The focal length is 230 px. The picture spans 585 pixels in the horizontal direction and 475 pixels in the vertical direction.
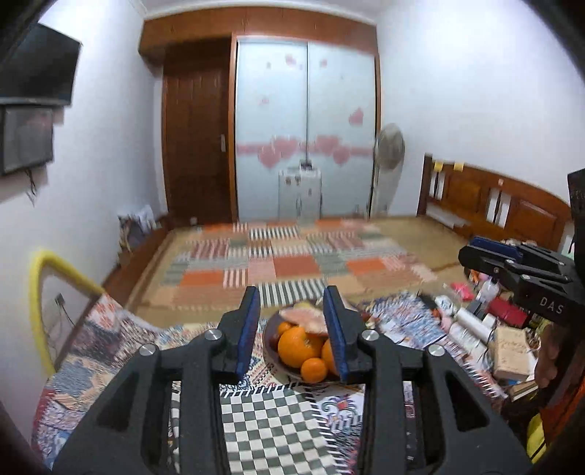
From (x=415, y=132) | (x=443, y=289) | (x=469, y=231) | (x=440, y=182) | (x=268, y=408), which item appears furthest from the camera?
(x=415, y=132)

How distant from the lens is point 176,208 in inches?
101.62

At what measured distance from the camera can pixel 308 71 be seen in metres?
1.785

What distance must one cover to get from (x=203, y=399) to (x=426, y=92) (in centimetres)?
210.5

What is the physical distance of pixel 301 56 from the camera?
5.614 ft

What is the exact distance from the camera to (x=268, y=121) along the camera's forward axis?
1931 millimetres

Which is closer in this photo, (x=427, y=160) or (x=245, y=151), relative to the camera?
(x=427, y=160)

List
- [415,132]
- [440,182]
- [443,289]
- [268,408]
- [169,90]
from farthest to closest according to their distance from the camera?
[169,90] → [415,132] → [440,182] → [443,289] → [268,408]

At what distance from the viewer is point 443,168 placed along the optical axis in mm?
1349

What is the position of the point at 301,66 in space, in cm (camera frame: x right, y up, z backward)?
(8.1, 166.2, -175.5)

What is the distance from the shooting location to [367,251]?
107.6 centimetres

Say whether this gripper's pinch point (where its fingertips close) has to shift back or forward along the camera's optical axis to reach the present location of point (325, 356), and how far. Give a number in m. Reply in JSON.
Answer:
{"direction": "forward", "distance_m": 0.128}

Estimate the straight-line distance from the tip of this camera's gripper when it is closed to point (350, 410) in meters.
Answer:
0.228

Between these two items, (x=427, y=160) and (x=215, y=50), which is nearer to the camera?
(x=427, y=160)

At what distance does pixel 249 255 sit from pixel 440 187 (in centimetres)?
146.3

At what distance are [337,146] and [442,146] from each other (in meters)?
1.081

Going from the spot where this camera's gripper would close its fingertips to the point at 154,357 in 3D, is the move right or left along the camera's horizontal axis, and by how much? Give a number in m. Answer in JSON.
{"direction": "left", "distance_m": 0.050}

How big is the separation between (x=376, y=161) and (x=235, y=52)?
1.680 meters

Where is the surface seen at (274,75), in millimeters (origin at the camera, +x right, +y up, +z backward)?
(-177, 1535, -1759)

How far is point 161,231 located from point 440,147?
1.998 meters

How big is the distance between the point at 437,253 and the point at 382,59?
2.137 m

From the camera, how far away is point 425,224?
1.495m

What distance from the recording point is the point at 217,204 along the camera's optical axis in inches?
104.53

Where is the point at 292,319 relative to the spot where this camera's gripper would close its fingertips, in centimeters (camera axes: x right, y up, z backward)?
(-0.1, -9.3, -19.8)

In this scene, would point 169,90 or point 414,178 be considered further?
point 169,90

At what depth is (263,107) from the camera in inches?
73.62

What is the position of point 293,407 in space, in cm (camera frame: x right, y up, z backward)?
(0.0, -22.7, -23.3)
